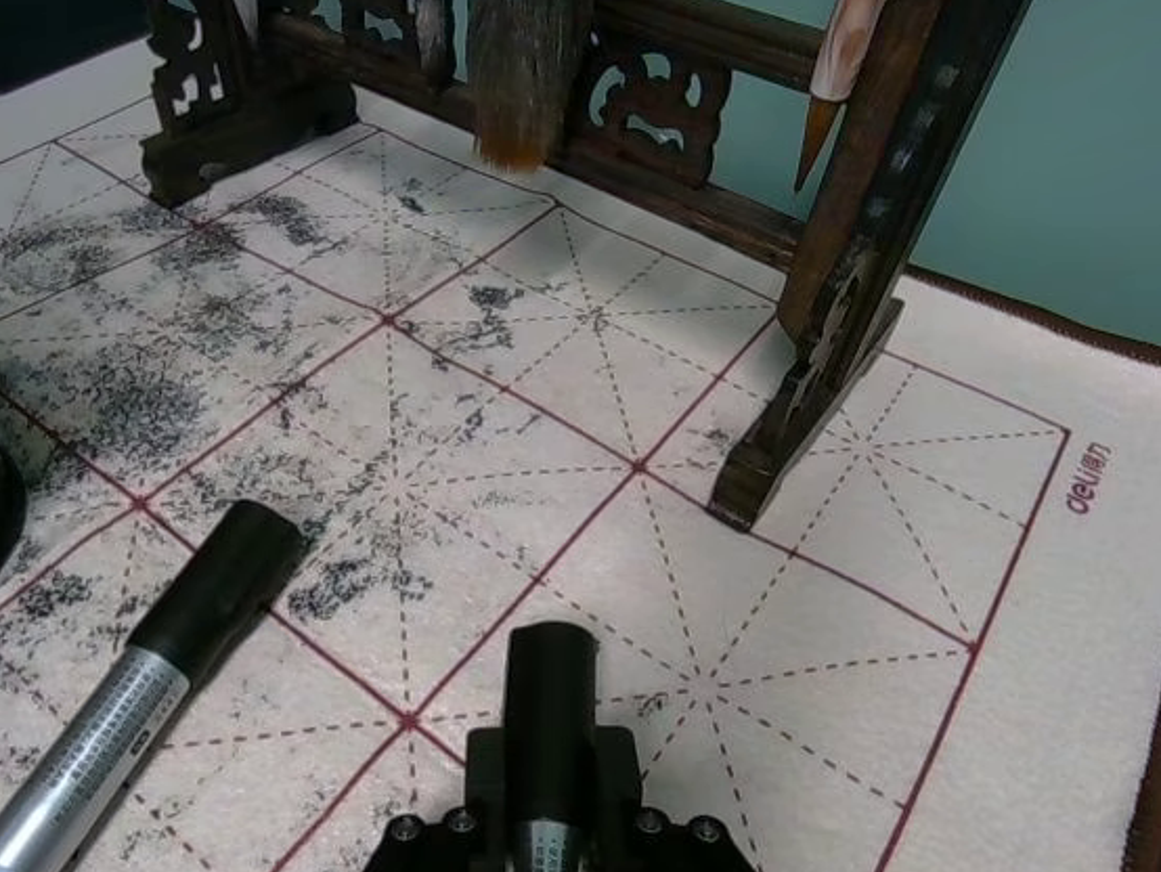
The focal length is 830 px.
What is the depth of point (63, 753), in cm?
16.7
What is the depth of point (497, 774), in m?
0.147
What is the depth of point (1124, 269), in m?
0.273
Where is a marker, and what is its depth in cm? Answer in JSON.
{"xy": [248, 556], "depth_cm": 20.0}
